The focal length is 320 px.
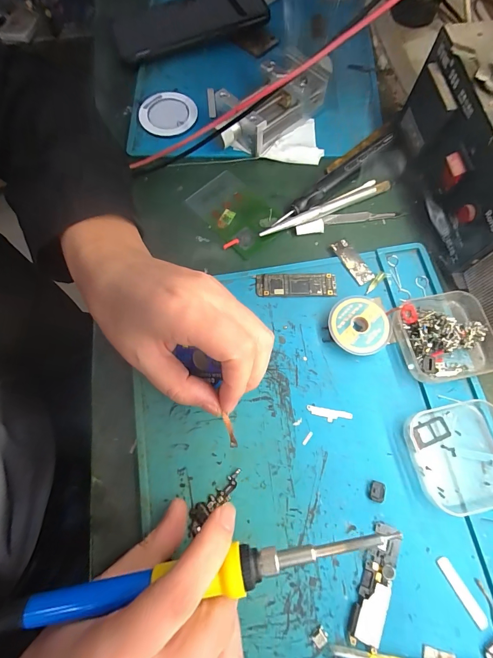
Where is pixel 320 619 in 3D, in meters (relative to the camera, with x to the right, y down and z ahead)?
(0.044, 0.174, 0.191)

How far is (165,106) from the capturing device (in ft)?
1.057

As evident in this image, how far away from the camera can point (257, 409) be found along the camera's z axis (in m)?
0.231

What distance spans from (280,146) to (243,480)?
29.3 cm

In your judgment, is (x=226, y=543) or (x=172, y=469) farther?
(x=172, y=469)

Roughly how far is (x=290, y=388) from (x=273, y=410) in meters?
0.021

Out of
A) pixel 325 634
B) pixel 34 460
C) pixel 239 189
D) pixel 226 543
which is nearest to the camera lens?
pixel 226 543

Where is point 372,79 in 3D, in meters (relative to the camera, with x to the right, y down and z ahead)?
(0.132, -0.262, 0.333)

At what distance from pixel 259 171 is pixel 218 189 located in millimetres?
43

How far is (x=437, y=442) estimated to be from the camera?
0.709 feet

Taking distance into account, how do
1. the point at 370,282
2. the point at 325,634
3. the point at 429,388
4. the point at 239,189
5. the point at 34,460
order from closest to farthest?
1. the point at 325,634
2. the point at 429,388
3. the point at 370,282
4. the point at 239,189
5. the point at 34,460

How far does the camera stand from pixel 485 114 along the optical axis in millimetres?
206

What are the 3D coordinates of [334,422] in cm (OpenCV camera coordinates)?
(6.3, 6.7, 22.7)

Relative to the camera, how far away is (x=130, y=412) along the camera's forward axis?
23.1 cm

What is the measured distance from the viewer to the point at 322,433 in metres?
0.224

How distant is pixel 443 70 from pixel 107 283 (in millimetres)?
282

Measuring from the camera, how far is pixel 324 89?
0.995 feet

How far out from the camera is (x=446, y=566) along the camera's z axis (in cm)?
19.8

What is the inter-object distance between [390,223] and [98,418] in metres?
0.288

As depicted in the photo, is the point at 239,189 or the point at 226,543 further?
the point at 239,189

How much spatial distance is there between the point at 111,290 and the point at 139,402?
3.47 inches

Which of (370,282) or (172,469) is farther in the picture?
(370,282)

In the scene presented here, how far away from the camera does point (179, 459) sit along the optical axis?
8.68 inches
